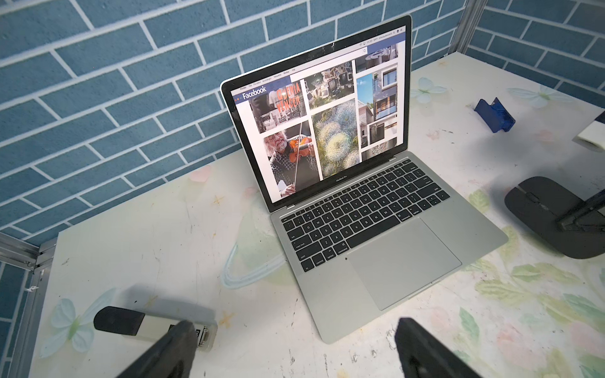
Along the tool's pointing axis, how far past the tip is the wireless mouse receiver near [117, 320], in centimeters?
11.9 centimeters forward.
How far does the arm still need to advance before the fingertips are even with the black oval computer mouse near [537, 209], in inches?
Something like 7.8 inches.
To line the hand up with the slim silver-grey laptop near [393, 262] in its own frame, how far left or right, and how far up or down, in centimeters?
In the tool frame, pointing the fingers straight at the slim silver-grey laptop near [393, 262] calls for a shift of 14.5 centimeters to the right and 12.9 centimeters down.
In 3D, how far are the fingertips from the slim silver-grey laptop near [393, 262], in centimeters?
Distance is 26.6 centimeters.
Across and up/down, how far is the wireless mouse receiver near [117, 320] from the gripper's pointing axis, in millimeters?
Aligning the claw with the wireless mouse receiver near [117, 320] in gripper coordinates takes 233 millimeters to the left and 165 millimeters down.
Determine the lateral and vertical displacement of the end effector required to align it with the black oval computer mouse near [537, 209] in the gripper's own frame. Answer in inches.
It's 13.4 inches to the right and 2.1 inches down in the gripper's frame.
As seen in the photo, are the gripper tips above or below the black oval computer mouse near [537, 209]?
In the photo, the gripper tips are below the black oval computer mouse near [537, 209].
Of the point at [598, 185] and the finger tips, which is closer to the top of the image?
The point at [598, 185] is nearer the top of the image than the finger tips.
